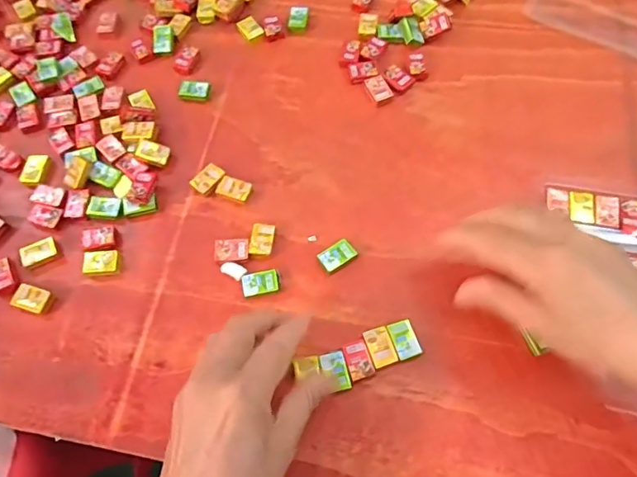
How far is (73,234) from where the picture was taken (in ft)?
1.199

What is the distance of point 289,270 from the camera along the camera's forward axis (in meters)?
0.355

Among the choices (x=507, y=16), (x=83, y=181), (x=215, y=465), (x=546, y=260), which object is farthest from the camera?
(x=507, y=16)

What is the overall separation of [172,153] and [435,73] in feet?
0.779

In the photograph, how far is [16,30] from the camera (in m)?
0.442

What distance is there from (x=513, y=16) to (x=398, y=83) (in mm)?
132

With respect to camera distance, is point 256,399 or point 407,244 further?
point 407,244

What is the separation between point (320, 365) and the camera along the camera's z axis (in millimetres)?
322

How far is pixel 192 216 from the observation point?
0.373 metres

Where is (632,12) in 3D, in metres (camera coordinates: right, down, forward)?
(0.282, -0.203, 0.441)

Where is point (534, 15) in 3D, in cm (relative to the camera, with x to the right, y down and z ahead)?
(19.6, -20.3, 44.2)

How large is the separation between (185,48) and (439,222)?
0.276 m

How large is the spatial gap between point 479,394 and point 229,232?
0.690ft

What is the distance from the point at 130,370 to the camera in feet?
1.075

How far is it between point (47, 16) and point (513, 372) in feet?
1.672

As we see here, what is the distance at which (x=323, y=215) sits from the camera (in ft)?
1.232

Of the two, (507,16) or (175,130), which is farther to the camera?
(507,16)

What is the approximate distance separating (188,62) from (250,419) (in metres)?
0.321

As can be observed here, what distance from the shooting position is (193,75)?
0.427m

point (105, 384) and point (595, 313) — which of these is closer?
point (595, 313)

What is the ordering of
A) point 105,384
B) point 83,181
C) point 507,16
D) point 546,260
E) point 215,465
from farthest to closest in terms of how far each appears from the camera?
point 507,16 > point 83,181 > point 105,384 > point 546,260 > point 215,465

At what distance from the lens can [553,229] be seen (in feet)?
0.886

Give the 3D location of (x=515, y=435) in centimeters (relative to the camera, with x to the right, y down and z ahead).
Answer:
(12.5, 12.5, 30.8)
